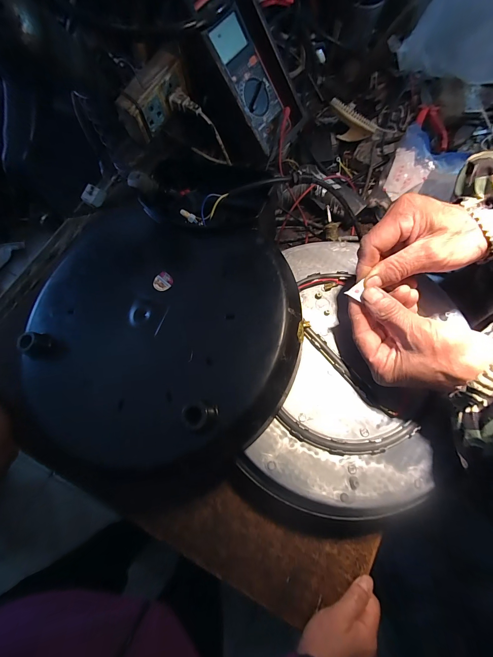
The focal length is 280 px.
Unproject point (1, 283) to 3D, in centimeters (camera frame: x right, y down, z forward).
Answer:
(-106.2, -19.7, 123.0)

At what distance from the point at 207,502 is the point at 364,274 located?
1.069 ft

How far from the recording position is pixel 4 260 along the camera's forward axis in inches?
47.66

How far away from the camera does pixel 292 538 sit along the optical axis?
1.139 feet

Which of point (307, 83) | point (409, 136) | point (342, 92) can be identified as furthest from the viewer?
point (342, 92)

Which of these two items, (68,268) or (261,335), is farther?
(68,268)

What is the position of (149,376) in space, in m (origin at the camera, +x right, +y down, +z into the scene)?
(-0.098, 0.049, 0.288)

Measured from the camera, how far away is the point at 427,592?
81.6 cm

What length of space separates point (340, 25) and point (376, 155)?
0.804 ft

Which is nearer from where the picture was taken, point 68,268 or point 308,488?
point 308,488

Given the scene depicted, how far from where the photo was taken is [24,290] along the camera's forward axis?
1.406ft

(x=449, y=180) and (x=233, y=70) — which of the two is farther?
(x=449, y=180)

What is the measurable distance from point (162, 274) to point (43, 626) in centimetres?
42.0

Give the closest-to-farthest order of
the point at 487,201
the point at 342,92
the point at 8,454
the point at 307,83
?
1. the point at 487,201
2. the point at 8,454
3. the point at 307,83
4. the point at 342,92

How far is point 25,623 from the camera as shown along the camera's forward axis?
325mm

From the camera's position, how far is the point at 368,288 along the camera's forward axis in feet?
0.873

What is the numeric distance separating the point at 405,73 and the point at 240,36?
0.317m

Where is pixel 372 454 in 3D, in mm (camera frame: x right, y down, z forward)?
(128, 129, 288)

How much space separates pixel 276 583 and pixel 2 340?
1.570 ft

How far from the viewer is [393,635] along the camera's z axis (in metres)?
0.737

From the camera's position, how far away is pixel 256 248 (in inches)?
12.21

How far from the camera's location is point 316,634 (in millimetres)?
296

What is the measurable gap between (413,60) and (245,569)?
77.9cm
